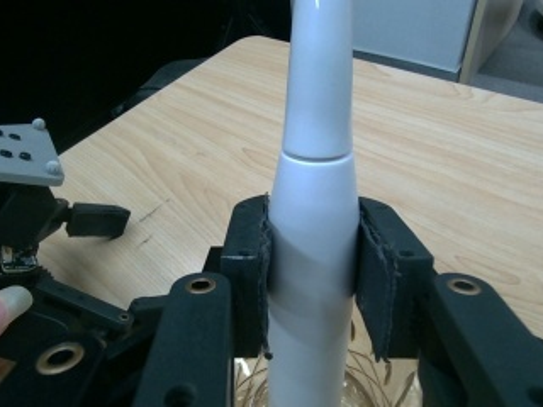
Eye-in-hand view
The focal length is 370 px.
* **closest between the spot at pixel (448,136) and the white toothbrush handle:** The white toothbrush handle.
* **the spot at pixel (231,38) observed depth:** 131.6 cm.
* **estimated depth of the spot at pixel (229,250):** 7.6 cm.
